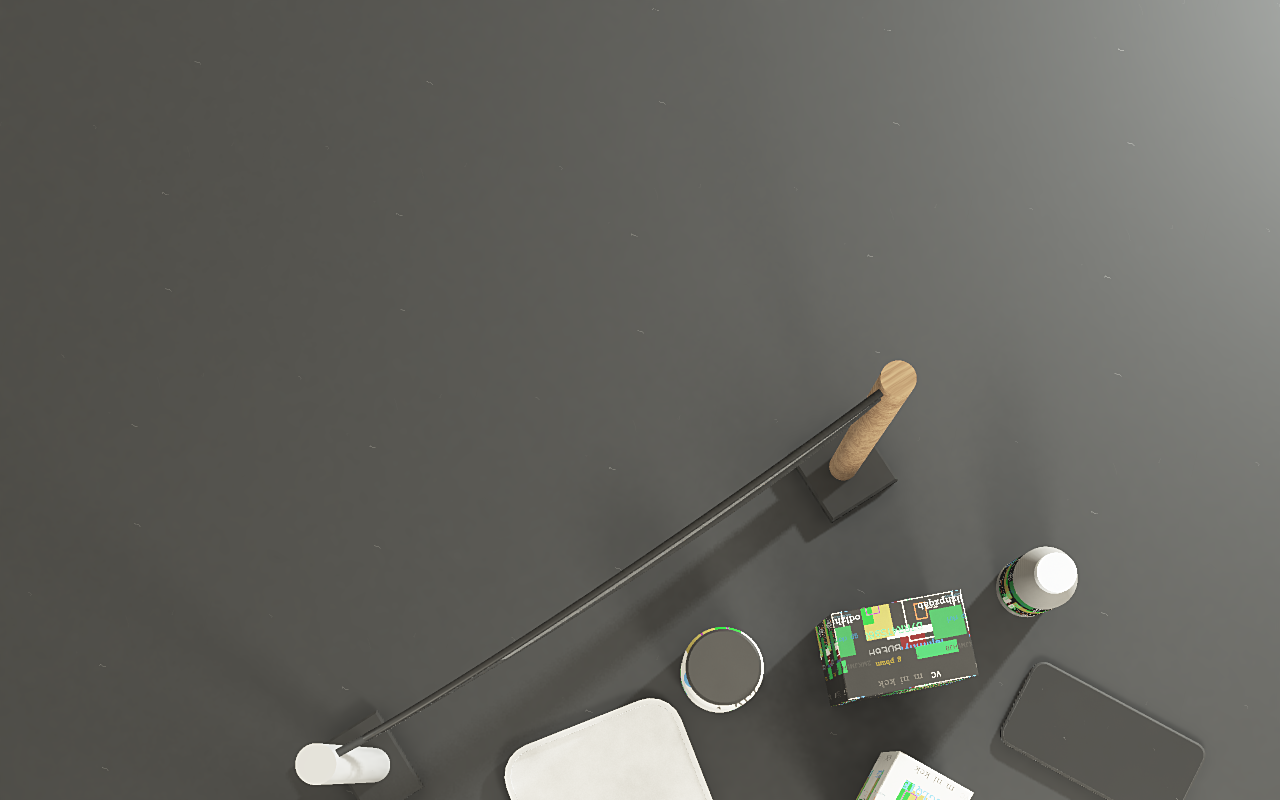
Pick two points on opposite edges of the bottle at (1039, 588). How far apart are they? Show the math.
Actual span ≈ 4.6 cm
Endpoints: (1023, 555), (1050, 609)
Span in pixels = √((1050 - 1023)² + (609 - 555)²) = 60 px
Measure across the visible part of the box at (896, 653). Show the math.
Actual span ≈ 6.5 cm
Endpoints: (887, 603), (904, 691)
Span in pixels = √((904 - 887)² + (691 - 603)²) = 90 px
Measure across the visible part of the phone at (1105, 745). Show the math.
Actual span ≈ 15.4 cm
Endpoints: (1016, 698), (1188, 790)
Span in pixels = √((1188 - 1016)² + (790 - 698)²) = 195 px
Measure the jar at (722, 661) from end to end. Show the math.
Actual span ≈ 6.3 cm
Endpoints: (722, 627), (722, 711)
Span in pixels = 711 - 627 = 84 px
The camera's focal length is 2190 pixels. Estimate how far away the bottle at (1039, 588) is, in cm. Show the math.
Depth = focal length × actual span / span in pixels = 2190 × 4.6 / 60 = 167.9 cm
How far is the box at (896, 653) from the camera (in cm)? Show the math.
Depth = focal length × actual span / span in pixels = 2190 × 6.5 / 90 = 158.2 cm
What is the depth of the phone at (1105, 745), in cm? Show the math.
Depth = focal length × actual span / span in pixels = 2190 × 15.4 / 195 = 173.0 cm
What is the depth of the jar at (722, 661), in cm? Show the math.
Depth = focal length × actual span / span in pixels = 2190 × 6.3 / 84 = 164.2 cm
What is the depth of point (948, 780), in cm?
163.2
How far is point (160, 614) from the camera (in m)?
1.791
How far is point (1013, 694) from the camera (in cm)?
177.6
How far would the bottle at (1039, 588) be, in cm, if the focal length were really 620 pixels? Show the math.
Depth = focal length × actual span / span in pixels = 620 × 4.6 / 60 = 47.5 cm
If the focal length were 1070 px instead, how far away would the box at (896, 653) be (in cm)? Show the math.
Depth = focal length × actual span / span in pixels = 1070 × 6.5 / 90 = 77.3 cm
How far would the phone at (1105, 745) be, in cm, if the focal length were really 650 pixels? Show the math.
Depth = focal length × actual span / span in pixels = 650 × 15.4 / 195 = 51.3 cm
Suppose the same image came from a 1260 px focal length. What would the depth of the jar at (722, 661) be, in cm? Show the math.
Depth = focal length × actual span / span in pixels = 1260 × 6.3 / 84 = 94.5 cm
